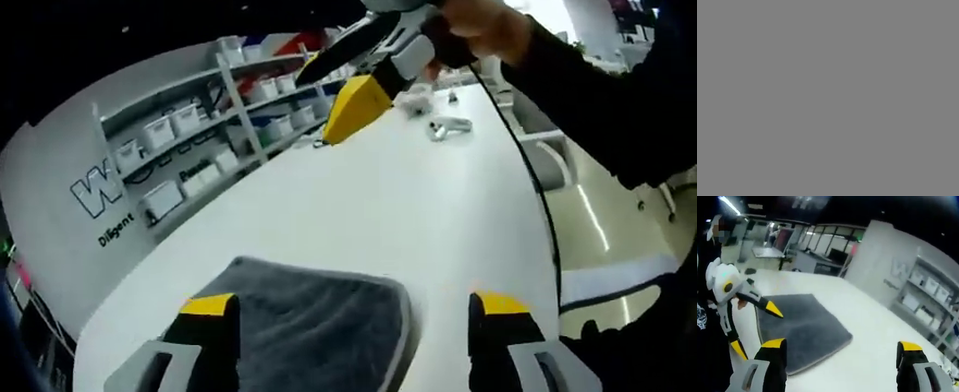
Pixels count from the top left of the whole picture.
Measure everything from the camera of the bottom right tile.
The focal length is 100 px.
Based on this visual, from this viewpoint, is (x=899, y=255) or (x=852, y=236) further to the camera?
(x=852, y=236)

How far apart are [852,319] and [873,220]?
10.528 ft

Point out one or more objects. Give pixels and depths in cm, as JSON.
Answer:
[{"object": "towel", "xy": [807, 327], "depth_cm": 35.1}]

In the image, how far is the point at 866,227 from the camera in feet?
8.875

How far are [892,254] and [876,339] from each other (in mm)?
2612

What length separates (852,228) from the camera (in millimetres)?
3405

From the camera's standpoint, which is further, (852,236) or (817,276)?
(852,236)

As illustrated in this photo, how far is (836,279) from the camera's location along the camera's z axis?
119.2 centimetres

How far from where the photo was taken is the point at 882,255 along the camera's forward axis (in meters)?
2.318

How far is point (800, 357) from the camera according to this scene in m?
0.234

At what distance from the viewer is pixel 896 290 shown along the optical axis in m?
2.151

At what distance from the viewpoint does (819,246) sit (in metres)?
4.606

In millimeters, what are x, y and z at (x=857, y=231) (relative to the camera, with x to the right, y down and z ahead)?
(1085, -2472, 3262)

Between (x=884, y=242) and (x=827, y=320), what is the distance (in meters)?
2.810

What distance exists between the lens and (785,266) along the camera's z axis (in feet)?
10.002

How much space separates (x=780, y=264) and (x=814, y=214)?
0.582m

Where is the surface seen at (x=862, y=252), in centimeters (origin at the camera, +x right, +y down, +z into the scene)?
(97.6, -122.0, 260.3)

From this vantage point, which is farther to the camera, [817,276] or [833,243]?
[833,243]
